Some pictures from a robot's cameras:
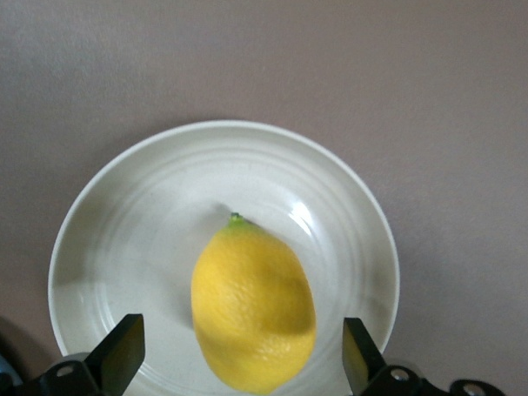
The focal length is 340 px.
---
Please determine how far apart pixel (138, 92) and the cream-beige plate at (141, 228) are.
0.078 m.

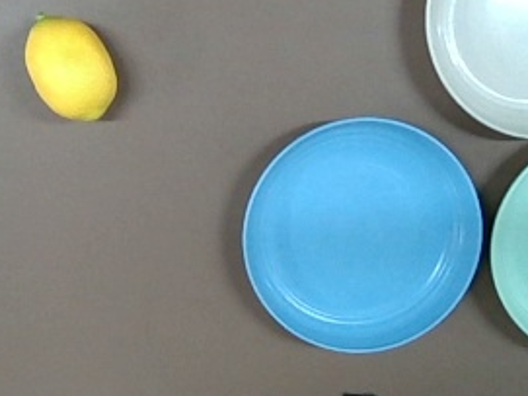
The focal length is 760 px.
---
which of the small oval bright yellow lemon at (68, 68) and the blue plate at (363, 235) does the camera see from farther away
The blue plate.

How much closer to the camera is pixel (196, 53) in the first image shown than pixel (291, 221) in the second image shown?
0.459 m.

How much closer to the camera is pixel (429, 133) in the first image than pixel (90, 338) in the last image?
0.444 m.

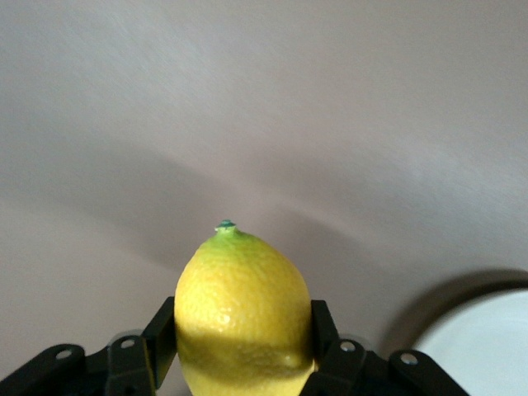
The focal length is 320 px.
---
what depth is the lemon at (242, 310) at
0.122 m.

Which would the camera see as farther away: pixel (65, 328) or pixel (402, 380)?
Pixel (65, 328).

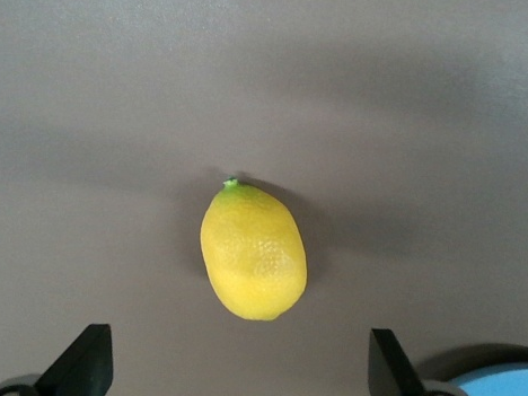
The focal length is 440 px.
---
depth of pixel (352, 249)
0.308 m.

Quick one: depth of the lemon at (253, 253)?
0.251 m.

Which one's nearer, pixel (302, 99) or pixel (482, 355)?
Pixel (302, 99).

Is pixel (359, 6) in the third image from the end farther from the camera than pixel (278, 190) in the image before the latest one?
Yes.

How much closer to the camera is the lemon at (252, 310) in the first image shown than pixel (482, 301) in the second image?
0.538 m.

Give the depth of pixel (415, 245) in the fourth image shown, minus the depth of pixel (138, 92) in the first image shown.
0.113 m.

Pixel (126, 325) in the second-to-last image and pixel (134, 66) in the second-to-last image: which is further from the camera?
Pixel (126, 325) in the second-to-last image.

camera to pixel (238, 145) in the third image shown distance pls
0.240 m.

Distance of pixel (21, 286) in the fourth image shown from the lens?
0.330 m.

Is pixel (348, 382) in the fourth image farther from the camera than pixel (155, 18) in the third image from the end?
No.

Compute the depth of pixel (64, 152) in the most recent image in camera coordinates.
0.291 m.

